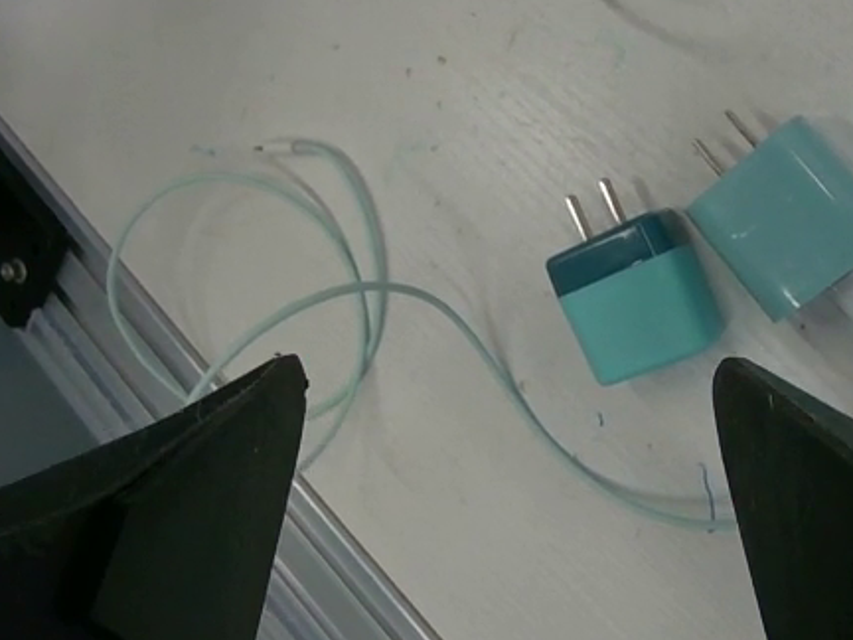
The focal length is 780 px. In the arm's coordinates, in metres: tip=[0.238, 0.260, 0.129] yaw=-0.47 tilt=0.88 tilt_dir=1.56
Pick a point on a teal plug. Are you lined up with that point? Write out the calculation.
Teal plug: pixel (632, 289)
Spot straight below the gripper: (661, 312)
Gap right in the image ≈ -0.008 m
Gap up in the image ≈ 0.006 m
Image right, in the arm's axes = (cos(yaw), sin(yaw)) = (cos(-0.47), sin(-0.47)) = (0.892, -0.453)
Image up, in the arm's axes = (-sin(yaw), cos(yaw)) = (0.453, 0.892)
Move = gap right × image right + gap up × image up = -0.008 × (0.892, -0.453) + 0.006 × (0.453, 0.892) = (-0.004, 0.009) m
Target = tip + move = (0.238, 0.260) + (-0.004, 0.009) = (0.234, 0.269) m
Distance to move = √((-0.004)² + 0.009²) = 0.010 m
Lined up (within 0.02 m)? 0.010 < 0.02, so yes
